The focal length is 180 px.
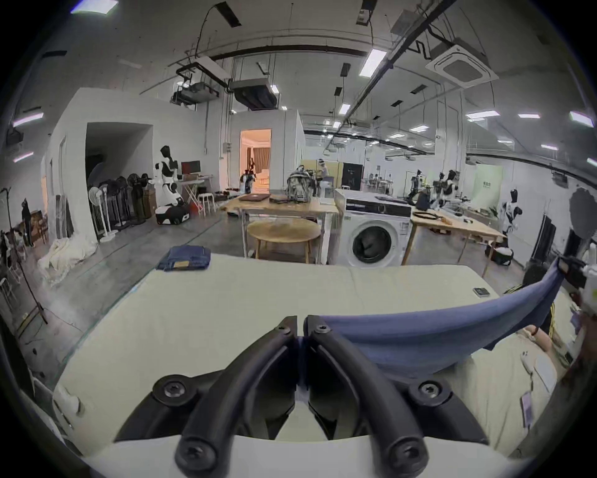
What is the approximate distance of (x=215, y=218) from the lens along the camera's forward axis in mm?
3457

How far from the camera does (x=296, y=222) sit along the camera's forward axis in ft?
6.58

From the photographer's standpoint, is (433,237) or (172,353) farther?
(433,237)

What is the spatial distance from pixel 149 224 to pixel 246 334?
4011 millimetres

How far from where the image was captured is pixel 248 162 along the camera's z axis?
19.600 ft

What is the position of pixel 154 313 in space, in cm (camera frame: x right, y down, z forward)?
(-52.6, 27.1, 46.5)

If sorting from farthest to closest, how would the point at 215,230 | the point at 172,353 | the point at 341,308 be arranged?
1. the point at 215,230
2. the point at 341,308
3. the point at 172,353

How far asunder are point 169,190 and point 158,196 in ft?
4.49

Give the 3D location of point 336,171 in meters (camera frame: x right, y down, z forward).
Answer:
(1.648, -2.943, 7.262)

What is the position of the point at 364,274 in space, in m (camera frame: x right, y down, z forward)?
(0.340, 0.178, 0.861)

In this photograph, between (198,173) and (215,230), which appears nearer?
(215,230)

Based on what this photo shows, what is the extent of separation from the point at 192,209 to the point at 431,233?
5867 millimetres

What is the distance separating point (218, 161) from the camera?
5.06 m

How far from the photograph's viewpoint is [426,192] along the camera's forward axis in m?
1.75

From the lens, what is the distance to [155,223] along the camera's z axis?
3.03 meters

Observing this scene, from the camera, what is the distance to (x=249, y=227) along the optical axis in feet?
5.80

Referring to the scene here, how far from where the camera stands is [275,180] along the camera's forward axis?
599.0cm

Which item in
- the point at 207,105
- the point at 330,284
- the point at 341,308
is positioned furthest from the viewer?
the point at 207,105

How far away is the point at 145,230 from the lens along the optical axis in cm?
264.4

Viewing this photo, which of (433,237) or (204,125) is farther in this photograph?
(204,125)

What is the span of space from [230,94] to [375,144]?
20.096 feet

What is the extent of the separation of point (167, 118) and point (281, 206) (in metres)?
4.89

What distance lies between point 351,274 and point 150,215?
4.73 metres
